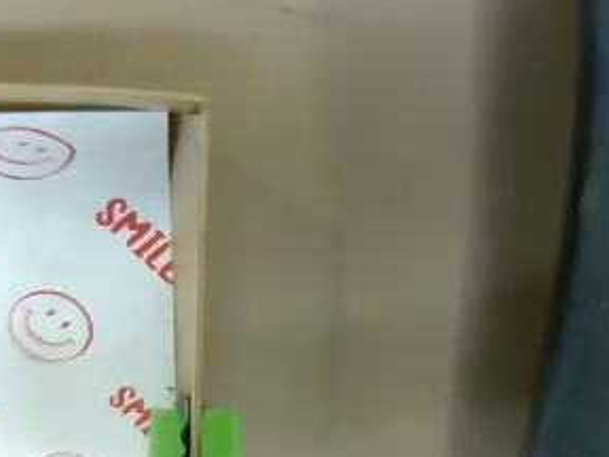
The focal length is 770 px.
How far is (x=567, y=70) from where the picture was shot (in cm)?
15.1

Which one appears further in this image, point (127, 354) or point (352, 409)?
point (352, 409)

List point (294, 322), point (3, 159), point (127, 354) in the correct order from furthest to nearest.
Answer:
1. point (294, 322)
2. point (127, 354)
3. point (3, 159)

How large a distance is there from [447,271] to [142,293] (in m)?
0.067

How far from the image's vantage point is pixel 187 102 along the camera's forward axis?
12.6cm

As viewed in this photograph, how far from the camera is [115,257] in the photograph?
134mm

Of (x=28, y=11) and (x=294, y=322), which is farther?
(x=294, y=322)

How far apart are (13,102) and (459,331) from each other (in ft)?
0.360

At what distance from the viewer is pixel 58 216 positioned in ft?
0.424

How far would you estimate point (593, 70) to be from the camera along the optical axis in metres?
0.144

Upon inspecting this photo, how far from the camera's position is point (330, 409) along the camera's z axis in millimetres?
178

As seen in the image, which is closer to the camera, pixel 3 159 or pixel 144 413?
pixel 3 159

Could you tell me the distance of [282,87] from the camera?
0.143 m

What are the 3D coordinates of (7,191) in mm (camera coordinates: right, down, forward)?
(-51, -7, 126)

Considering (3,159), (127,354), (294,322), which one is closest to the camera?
(3,159)

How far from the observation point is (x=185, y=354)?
140mm

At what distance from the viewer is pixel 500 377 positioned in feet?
0.597

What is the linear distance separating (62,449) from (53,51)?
0.085 metres

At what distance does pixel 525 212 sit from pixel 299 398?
0.066 meters

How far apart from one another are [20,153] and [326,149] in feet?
0.194

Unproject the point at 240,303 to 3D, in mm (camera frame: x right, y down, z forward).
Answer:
(-14, 16, 162)

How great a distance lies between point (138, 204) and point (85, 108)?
0.063 feet

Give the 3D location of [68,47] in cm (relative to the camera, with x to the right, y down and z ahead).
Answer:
(-4.2, -3.4, 13.3)
